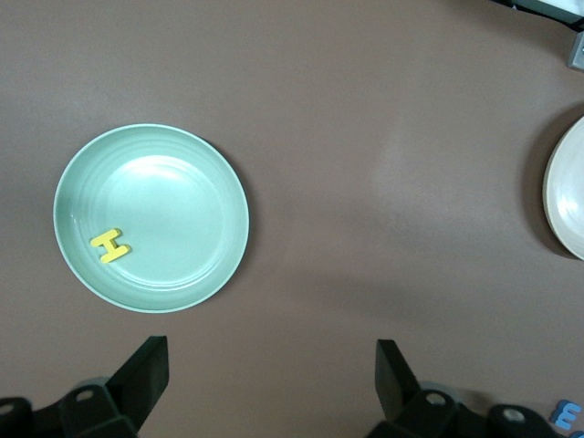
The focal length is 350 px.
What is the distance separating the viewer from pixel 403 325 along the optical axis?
1.429 ft

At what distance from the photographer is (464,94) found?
0.402 metres

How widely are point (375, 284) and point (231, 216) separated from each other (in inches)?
7.42

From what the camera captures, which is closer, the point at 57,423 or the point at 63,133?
the point at 57,423

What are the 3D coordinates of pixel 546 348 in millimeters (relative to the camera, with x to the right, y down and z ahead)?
(329, 164, 459)

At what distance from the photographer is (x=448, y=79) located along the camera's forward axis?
0.398 metres

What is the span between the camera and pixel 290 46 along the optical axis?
379mm

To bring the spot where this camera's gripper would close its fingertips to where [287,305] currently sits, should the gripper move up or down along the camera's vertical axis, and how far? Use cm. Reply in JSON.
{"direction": "down", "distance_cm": 3.5}

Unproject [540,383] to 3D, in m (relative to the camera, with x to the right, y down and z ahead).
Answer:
(0.327, 0.214, 0.466)

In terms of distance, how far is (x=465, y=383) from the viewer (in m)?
0.456

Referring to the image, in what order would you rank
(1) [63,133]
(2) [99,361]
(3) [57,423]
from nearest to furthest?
(3) [57,423], (1) [63,133], (2) [99,361]

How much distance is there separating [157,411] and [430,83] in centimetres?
50.0

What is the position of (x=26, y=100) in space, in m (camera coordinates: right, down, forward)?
(-0.278, -0.127, 0.364)

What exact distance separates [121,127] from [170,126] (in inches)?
1.94

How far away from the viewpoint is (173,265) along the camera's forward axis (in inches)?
15.60

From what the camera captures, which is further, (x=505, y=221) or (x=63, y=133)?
(x=505, y=221)

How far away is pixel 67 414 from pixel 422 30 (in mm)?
444

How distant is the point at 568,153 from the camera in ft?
1.341

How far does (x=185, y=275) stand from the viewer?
398mm

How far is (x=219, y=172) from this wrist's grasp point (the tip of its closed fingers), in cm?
25.3

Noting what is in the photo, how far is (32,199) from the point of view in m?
0.378

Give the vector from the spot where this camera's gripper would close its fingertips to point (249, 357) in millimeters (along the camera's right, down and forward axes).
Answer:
(-44, 99, 260)

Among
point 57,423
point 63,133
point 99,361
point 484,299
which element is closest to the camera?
point 57,423

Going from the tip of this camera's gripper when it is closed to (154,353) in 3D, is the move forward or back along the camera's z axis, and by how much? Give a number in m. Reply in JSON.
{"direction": "back", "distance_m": 0.028}

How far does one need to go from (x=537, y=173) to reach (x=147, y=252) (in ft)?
1.535

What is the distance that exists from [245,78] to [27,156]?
0.246 metres

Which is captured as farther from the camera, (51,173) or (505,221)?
(505,221)
